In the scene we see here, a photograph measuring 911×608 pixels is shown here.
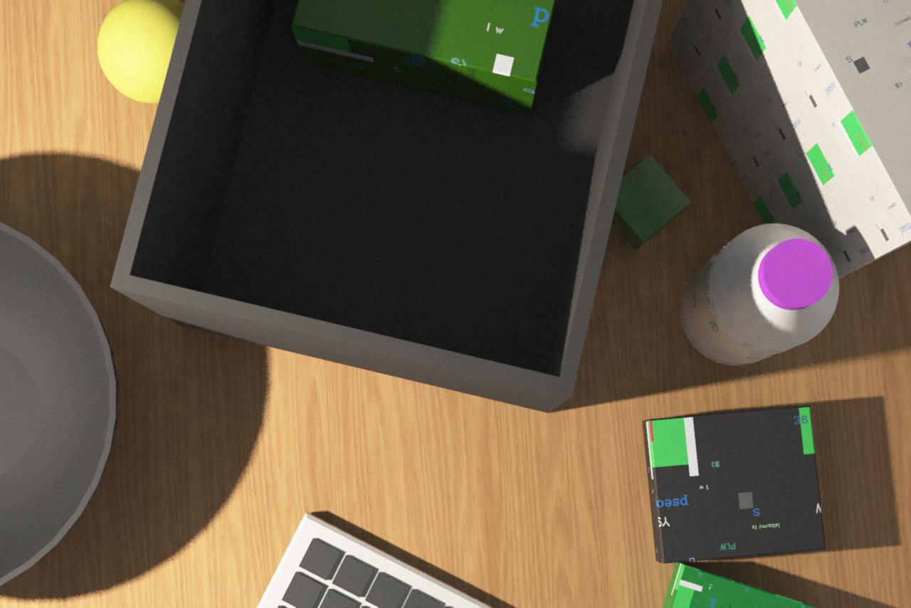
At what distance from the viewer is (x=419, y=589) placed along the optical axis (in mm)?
801

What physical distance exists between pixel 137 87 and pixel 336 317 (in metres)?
0.157

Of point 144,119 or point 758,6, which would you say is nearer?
point 758,6

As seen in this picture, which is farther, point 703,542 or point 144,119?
point 144,119

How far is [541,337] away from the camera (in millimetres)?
827

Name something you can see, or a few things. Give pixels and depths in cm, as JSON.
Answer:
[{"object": "cube", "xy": [647, 203], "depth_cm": 80.5}, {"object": "ball", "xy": [139, 45], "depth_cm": 79.0}]

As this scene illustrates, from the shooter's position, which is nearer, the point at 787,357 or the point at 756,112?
the point at 756,112

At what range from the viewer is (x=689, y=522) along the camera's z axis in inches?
31.11

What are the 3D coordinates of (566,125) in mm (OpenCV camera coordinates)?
(60, -95, 839)

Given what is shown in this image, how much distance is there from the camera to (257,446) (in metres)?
0.824

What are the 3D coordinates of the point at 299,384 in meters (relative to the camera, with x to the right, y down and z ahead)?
(-0.082, 0.042, 0.827)

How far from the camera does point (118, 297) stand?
832 millimetres

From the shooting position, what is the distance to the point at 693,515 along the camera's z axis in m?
0.790

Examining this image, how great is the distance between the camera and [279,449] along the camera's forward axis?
2.701 feet

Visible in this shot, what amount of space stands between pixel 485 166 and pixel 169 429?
0.714ft

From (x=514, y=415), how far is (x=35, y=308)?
0.838 feet

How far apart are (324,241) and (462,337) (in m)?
0.090

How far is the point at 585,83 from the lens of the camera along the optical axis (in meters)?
0.842
